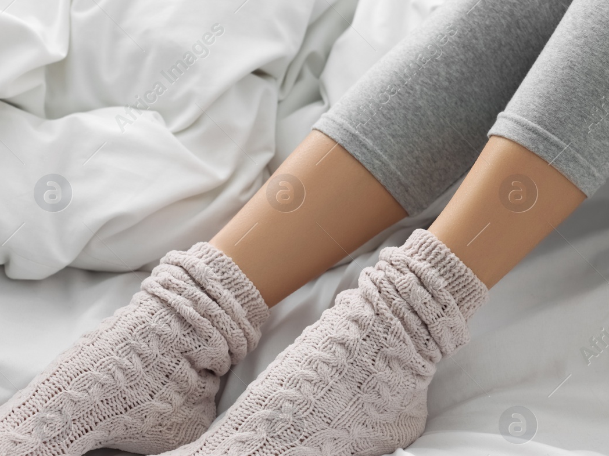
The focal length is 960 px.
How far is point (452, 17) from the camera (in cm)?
73.7
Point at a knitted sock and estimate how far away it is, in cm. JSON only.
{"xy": [321, 394], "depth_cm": 68.3}
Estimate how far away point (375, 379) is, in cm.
68.4
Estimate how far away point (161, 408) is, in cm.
72.4
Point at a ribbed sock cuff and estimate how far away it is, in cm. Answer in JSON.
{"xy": [229, 280], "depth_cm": 71.9}
